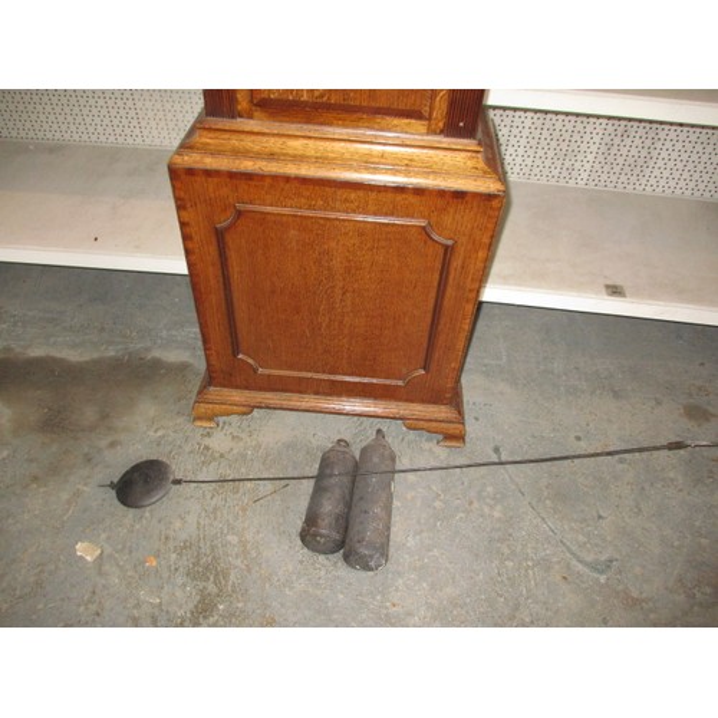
the wooden moulding seen at [339, 155] major axis length	0.4 m
the clock plinth base seen at [333, 405] len	0.5 m
